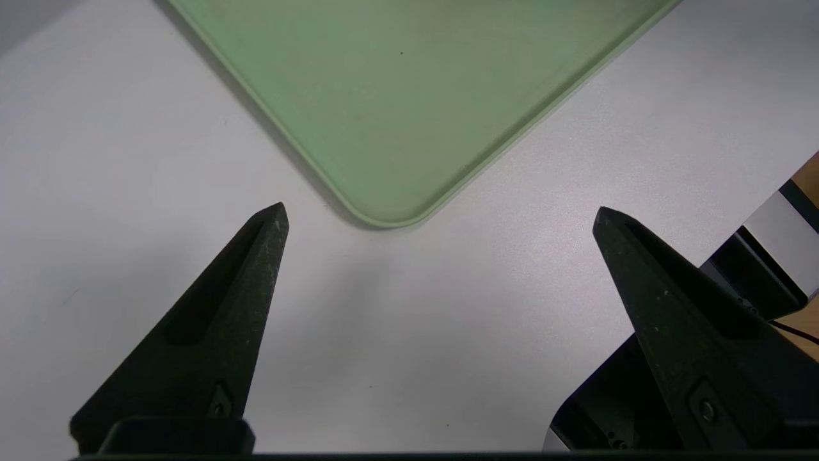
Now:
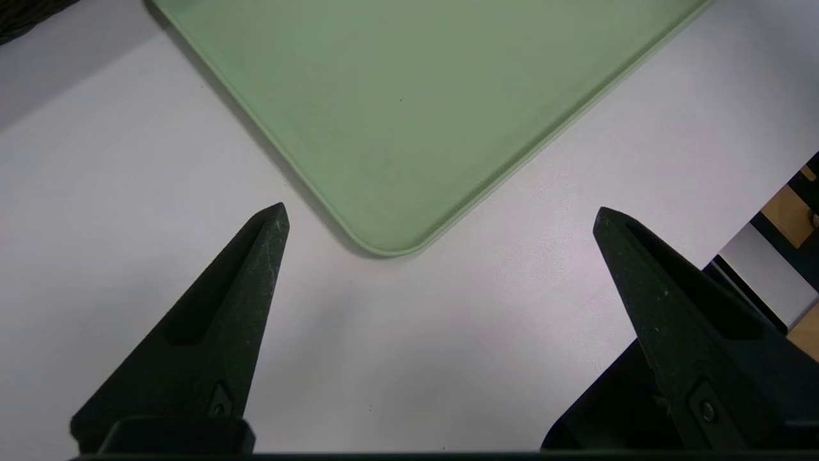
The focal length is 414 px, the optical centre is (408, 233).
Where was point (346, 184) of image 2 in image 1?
[340, 149]
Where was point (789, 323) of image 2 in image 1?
[810, 292]
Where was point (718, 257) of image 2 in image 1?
[741, 228]
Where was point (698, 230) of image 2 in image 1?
[724, 196]
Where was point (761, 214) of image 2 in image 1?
[788, 178]
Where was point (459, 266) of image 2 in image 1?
[464, 237]
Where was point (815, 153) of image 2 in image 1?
out of view
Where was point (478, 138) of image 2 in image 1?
[486, 96]
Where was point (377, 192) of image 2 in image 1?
[375, 157]
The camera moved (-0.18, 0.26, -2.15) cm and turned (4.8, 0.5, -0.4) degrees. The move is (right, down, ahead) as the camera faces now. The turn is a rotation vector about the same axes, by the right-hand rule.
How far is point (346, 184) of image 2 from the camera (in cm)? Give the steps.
In image 1: (340, 149)
Lens distortion: small
Corrected for the turn = (340, 149) rotated by (-4.8, -0.5, 0.4) degrees = (338, 184)
Parallax in x = 338 - 346 = -8 px, too small to triangulate
Estimated depth: about 27.3 cm
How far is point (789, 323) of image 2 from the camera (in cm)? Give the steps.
In image 1: (810, 292)
Lens distortion: small
Corrected for the turn = (810, 292) rotated by (-4.8, -0.5, 0.4) degrees = (809, 330)
Parallax in x = 809 - 789 = 20 px
Pixels from centre = 809 - 408 = 401 px
Depth = (focal length * move right - pixels from centre * move ahead) / parallax = (414 * (-0.18) - 401 * (-2.15)) / 20 = (-74.52 - (-862.15)) / 20 = 787.63 / 20 = 39.4 cm
